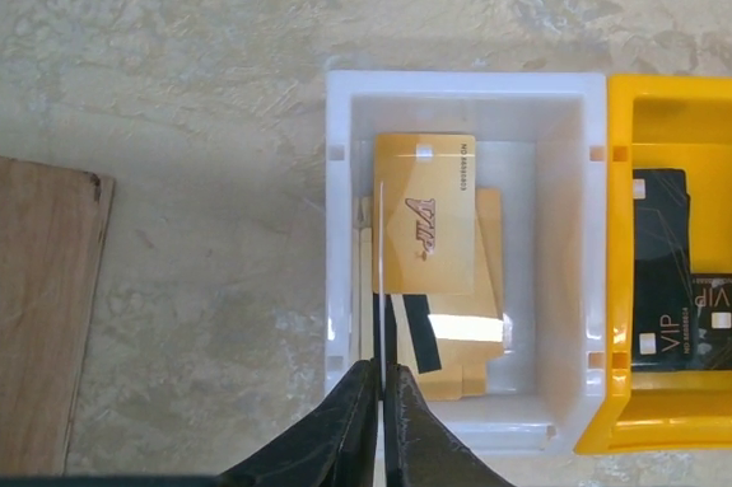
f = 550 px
If the robot exchanged the positions of the gold card at (424,164) and the dark card at (663,331), would the gold card at (424,164) appear on the left or right of the dark card at (663,331)? Right
If the dark card at (663,331) stays put and the gold card at (424,164) is nudged sideways toward it, is the gold card at (424,164) nudged right or left? Right
